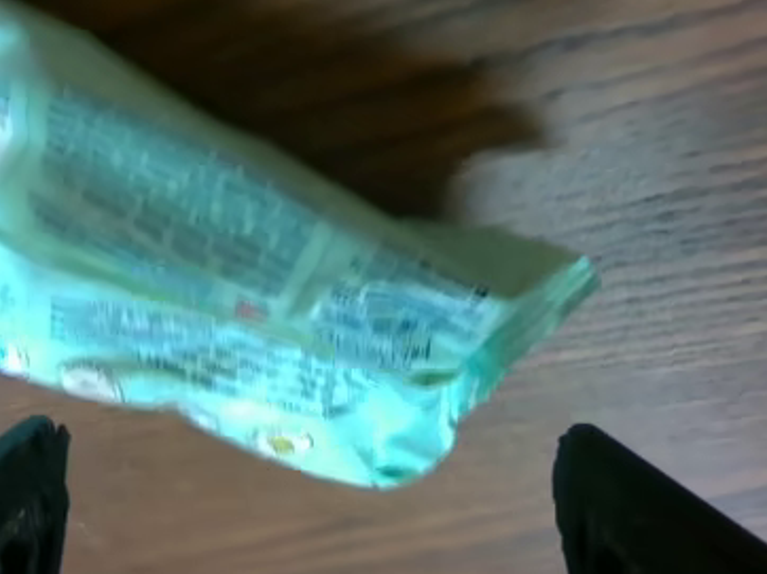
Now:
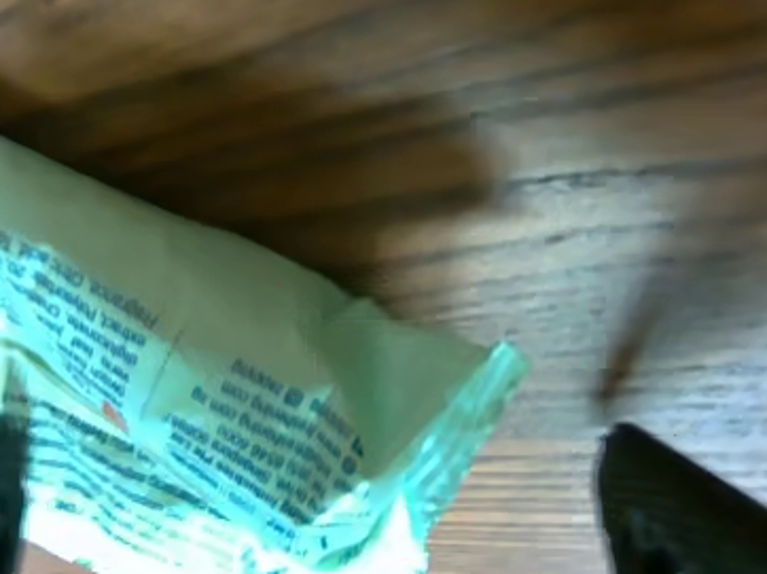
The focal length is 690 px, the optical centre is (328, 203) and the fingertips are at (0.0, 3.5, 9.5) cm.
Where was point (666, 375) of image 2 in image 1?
[635, 207]
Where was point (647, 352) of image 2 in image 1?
[621, 189]
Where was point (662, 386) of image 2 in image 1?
[633, 217]
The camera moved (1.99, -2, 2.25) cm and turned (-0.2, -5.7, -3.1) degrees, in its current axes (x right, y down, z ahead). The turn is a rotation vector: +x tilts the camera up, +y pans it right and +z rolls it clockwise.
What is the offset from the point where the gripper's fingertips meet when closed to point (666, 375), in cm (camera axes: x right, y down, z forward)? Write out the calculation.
Same point in image 1: (635, 207)
Lens distortion: small
Without the rotation = (635, 207) rotated by (0.2, 5.7, 3.1) degrees = (721, 224)
Shift in y = 224 - 375 = -151 px
Pixels from centre = 224 - 203 = 21 px
Depth = (focal length * move down - pixels from centre * move ahead) / shift = (690 * (-2) - 21 * 2.25) / (-151) = (-1380 - 47.25) / (-151) = -1427.25 / (-151) = 9.5 cm
Right of the camera = (x - centre x) * depth / focal length = (666 - 328) * 9.5 / 690 = 4.7 cm
Down from the camera = (y - centre y) * depth / focal length = (375 - 203) * 9.5 / 690 = 2.4 cm
From the fingertips = (right, down, depth) - fingertips = (4.7, 2.4, 9.5) - (0.0, 3.5, 9.5) = (4.7, -1.1, 0.0) cm
Would the fingertips close on that exact spot? maybe
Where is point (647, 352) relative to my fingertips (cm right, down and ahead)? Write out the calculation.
Same point in image 1: (621, 189)
Lens distortion: small
Without the rotation = (621, 189) rotated by (0.2, 5.7, 3.1) degrees = (706, 204)
Shift in y = 204 - 352 = -148 px
Pixels from centre = 204 - 203 = 1 px
Depth = (focal length * move down - pixels from centre * move ahead) / shift = (690 * (-2) - 1 * 2.25) / (-148) = (-1380 - 2.25) / (-148) = -1382.25 / (-148) = 9.3 cm
Right of the camera = (x - centre x) * depth / focal length = (647 - 328) * 9.3 / 690 = 4.3 cm
Down from the camera = (y - centre y) * depth / focal length = (352 - 203) * 9.3 / 690 = 2.0 cm
From the fingertips = (right, down, depth) - fingertips = (4.3, 2.0, 9.3) - (0.0, 3.5, 9.5) = (4.3, -1.5, -0.2) cm
Would the fingertips close on that exact spot? maybe
